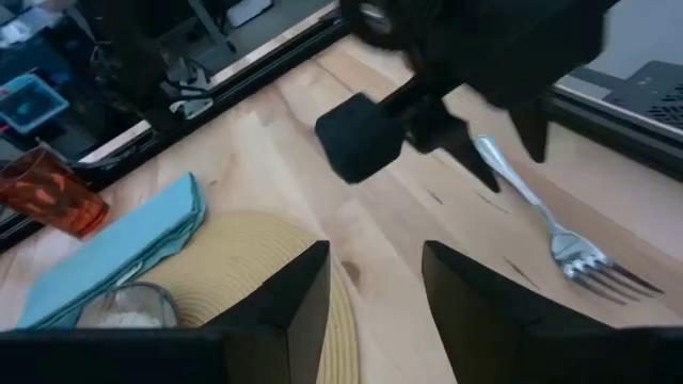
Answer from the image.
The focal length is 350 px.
Looking at the spot at pixel column 14, row 257 and the spot at pixel column 448, row 192, what sits nearer the lens is the spot at pixel column 448, row 192.
The distance between the camera and the spot at pixel column 435, row 94 comes out to 191 millimeters.
The spot at pixel column 64, row 202 appears at a camera distance of 473 millimeters.
Measured from the camera, the spot at pixel column 628, row 92 is 561 millimeters away.
Straight-line distance, the spot at pixel column 64, row 202 to the spot at pixel column 435, row 94: 524 millimeters.
The spot at pixel column 546, row 205 sits 260 millimeters from the camera.
In this image, the depth of the spot at pixel column 498, row 27 is roughly 125 millimeters.
The real-world distance between the spot at pixel column 498, row 27 and the spot at pixel column 14, row 257 is approximately 729 millimeters.
